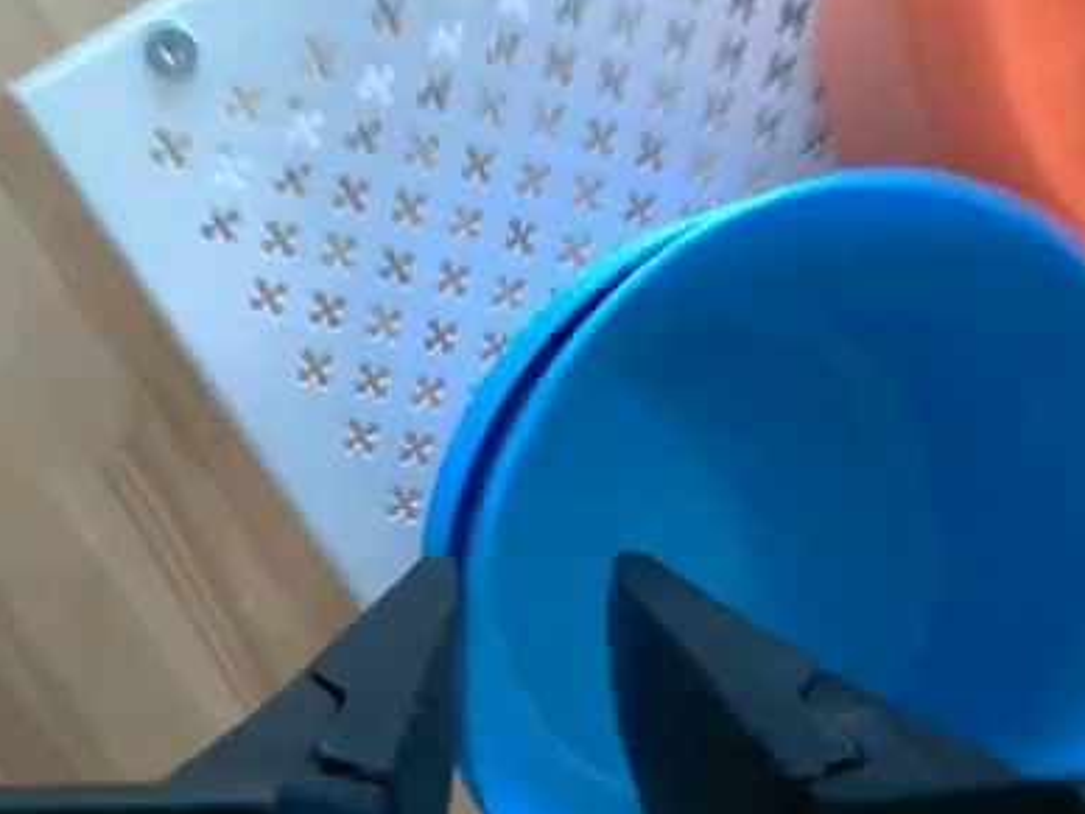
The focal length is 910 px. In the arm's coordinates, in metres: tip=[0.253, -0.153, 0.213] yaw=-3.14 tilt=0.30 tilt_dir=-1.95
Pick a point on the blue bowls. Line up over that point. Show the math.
Blue bowls: at (859, 490)
Spot straight below the gripper: (410, 434)
Error right in the picture ≈ 0.076 m
Error up in the picture ≈ 0.003 m
Picture right, in the arm's axes = (cos(yaw), sin(yaw)) = (cos(-3.14), sin(-3.14)) = (-1.000, -0.002)
Picture up, in the arm's axes = (-sin(yaw), cos(yaw)) = (0.002, -1.000)
Move = error right × picture right + error up × picture up = 0.076 × (-1.000, -0.002) + 0.003 × (0.002, -1.000) = (-0.076, -0.003) m
New position = tip + move = (0.253, -0.153) + (-0.076, -0.003) = (0.177, -0.156) m
Distance to move = √((-0.076)² + (-0.003)²) = 0.076 m
Lined up before the move (within 0.02 m)? 0.076 ≥ 0.02, so no
